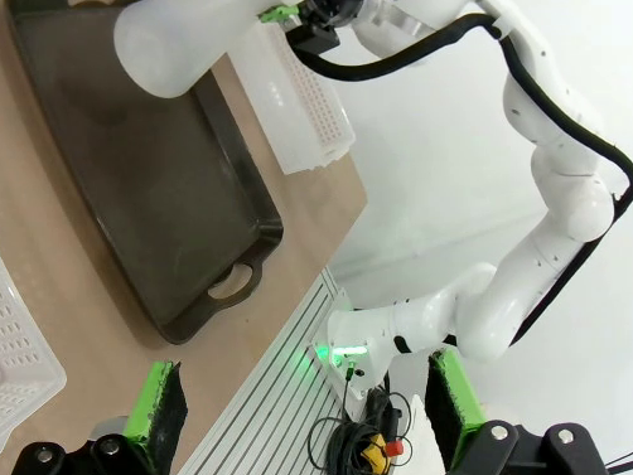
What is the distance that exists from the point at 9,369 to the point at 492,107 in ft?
5.213

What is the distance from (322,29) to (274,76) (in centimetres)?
25.8

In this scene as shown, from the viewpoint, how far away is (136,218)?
1.457ft

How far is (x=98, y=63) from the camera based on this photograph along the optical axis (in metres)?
0.440

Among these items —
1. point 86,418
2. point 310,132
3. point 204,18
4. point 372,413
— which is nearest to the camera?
point 86,418

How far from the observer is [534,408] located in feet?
5.404

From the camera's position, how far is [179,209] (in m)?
0.508

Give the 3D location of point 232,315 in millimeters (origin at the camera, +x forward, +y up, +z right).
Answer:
(543, -95, -101)

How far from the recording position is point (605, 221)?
572mm

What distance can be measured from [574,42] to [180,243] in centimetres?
147.3

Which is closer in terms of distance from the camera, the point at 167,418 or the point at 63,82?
the point at 167,418

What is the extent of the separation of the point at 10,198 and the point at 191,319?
22.1cm

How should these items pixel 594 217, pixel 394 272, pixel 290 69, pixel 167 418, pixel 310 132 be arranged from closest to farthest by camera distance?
pixel 167 418
pixel 594 217
pixel 310 132
pixel 290 69
pixel 394 272

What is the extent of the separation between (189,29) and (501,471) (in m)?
0.413

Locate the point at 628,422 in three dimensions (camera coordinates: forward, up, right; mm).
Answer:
(1492, -773, 1321)

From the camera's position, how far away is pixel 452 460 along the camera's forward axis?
0.106 meters

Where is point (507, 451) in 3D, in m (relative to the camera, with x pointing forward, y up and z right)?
(0.088, -0.047, 0.043)

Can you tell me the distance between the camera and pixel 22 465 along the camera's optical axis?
7.9 centimetres

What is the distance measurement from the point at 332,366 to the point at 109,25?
2.659ft

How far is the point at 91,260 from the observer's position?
381 millimetres

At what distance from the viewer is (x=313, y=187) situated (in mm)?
841

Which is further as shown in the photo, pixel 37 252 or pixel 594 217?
pixel 594 217

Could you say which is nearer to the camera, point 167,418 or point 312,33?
point 167,418
